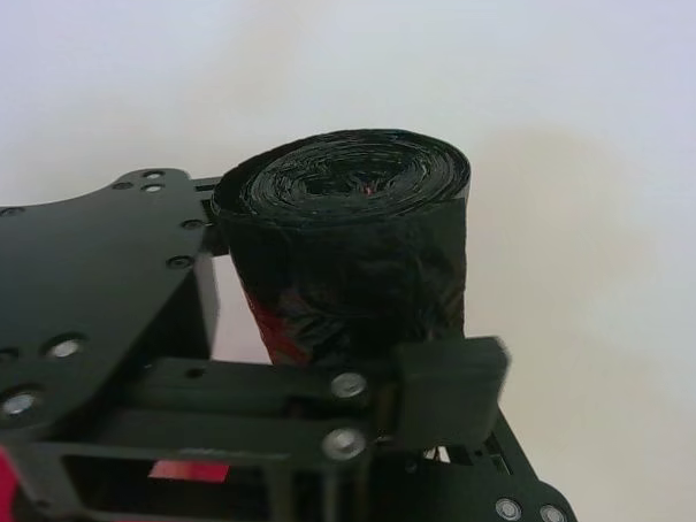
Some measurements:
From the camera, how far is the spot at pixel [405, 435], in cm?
7.9 cm
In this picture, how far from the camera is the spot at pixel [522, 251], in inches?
8.9 in
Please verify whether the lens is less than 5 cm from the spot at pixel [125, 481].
no
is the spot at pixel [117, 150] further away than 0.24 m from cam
yes
